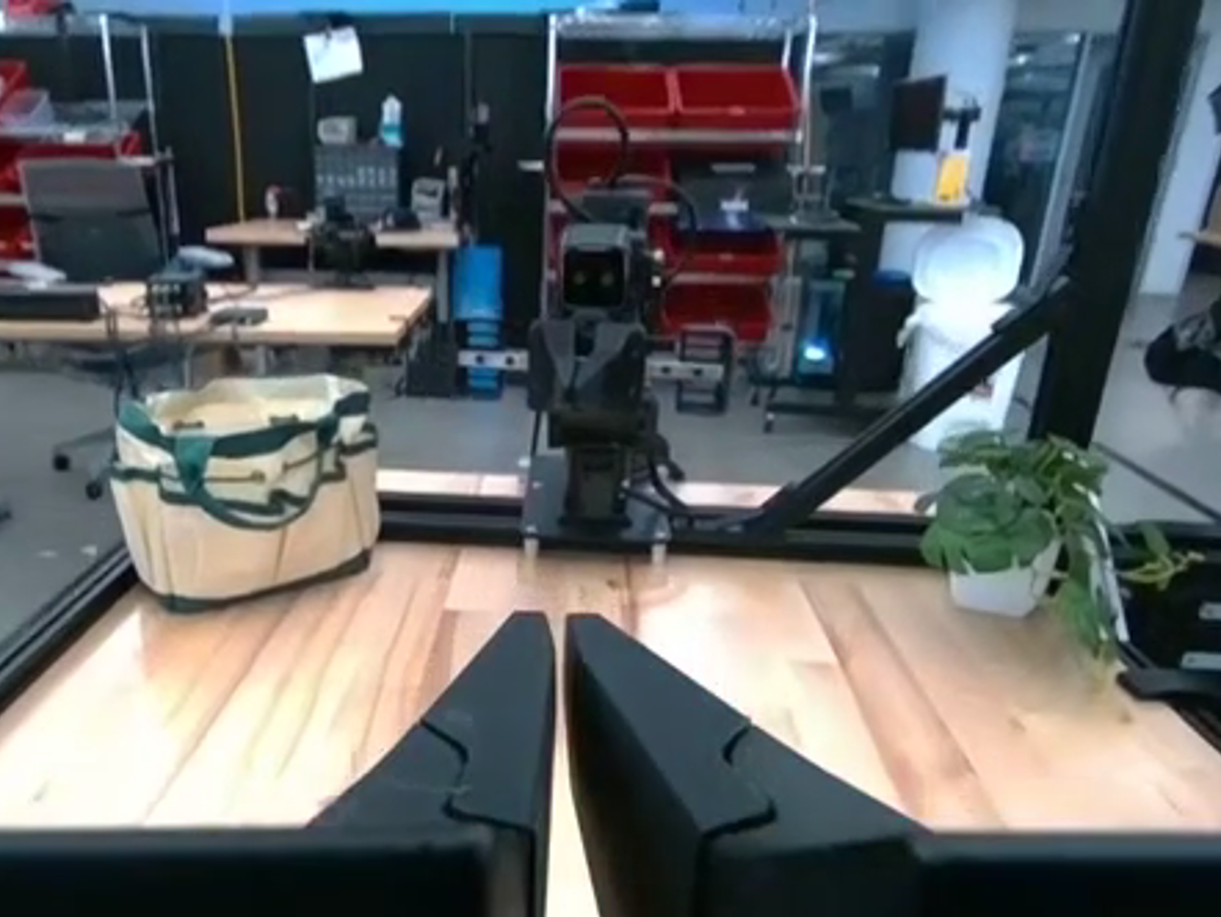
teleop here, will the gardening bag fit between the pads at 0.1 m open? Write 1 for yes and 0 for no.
0
